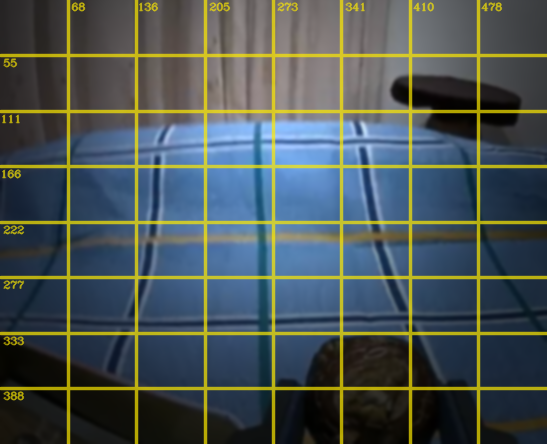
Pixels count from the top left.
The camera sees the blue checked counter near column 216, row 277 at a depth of 277 mm.
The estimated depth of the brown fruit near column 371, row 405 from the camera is 103 mm.
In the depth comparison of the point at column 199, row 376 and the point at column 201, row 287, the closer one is the point at column 199, row 376.
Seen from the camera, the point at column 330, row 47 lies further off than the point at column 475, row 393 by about 1787 mm.
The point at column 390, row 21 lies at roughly 2356 mm from the camera.
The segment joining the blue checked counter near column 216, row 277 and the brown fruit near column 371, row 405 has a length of 184 mm.
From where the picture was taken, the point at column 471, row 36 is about 2170 mm away.
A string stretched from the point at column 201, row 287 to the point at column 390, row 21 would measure 2489 mm.
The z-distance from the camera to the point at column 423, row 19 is 2264 mm.
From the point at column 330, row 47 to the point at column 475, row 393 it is 1998 mm.
